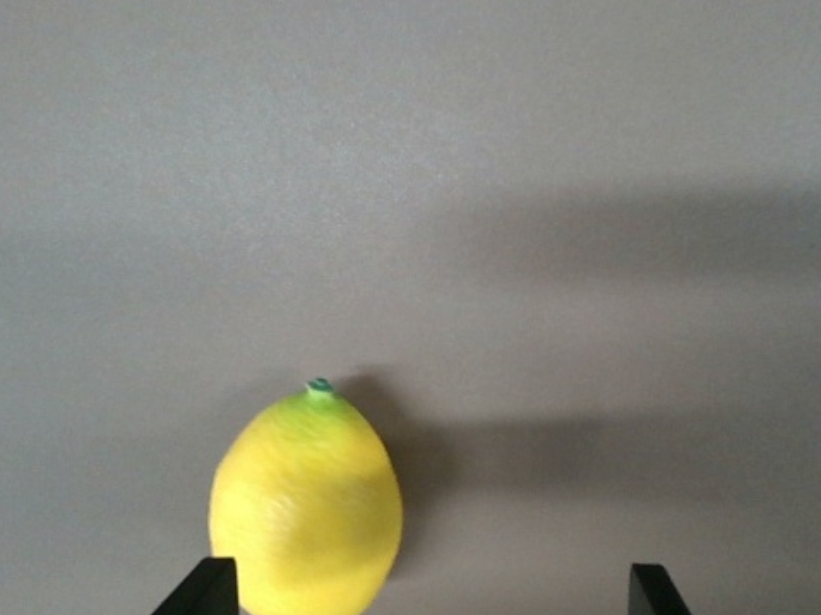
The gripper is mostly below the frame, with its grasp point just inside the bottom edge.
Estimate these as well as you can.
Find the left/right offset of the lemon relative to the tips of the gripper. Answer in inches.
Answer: Left: 1.6 inches
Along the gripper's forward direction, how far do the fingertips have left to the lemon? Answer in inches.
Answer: 1.4 inches
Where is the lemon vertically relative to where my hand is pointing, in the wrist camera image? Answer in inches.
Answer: Up: 0.4 inches
